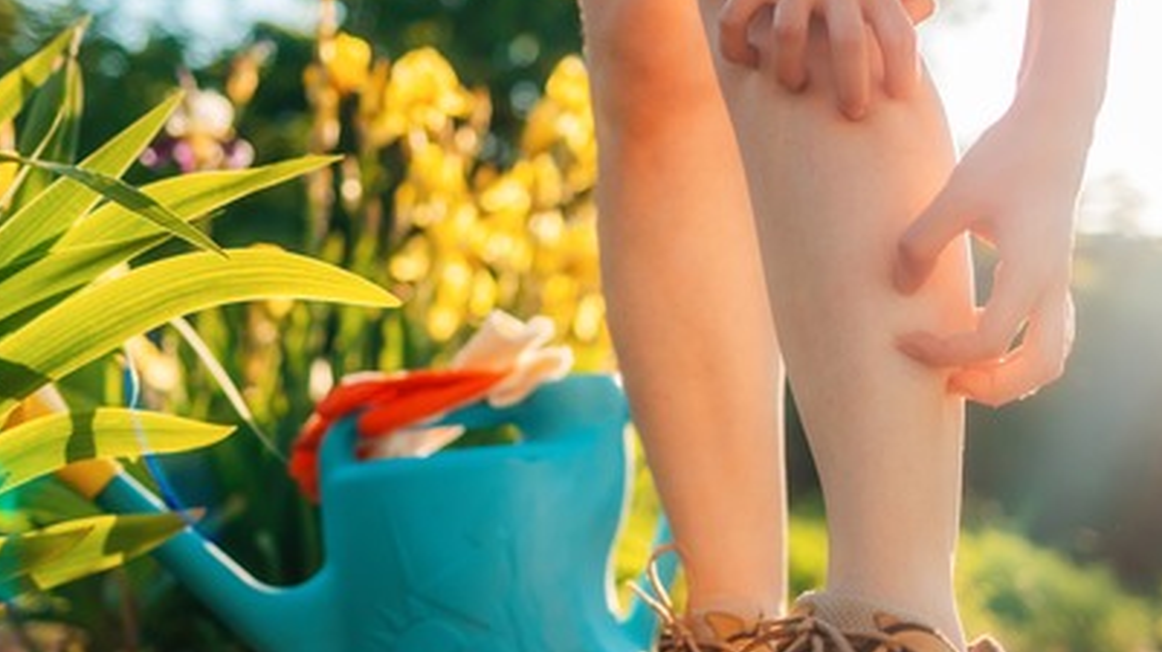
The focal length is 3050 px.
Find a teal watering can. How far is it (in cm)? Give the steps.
Position in the image: (447, 583)
Opposite edges: (256, 647), (621, 520)
Span in the image = sqrt((621 - 256)^2 + (647 - 520)^2) = 386 px
Actual span: about 28.6 cm
Distance = focal length * actual span / span in the image = 3050 * 28.6 / 386 = 226.0 cm
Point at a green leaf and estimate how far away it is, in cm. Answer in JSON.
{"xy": [108, 328], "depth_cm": 176.9}
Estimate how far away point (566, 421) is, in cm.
232.8
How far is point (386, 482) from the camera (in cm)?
225.0
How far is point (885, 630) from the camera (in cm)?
160.8
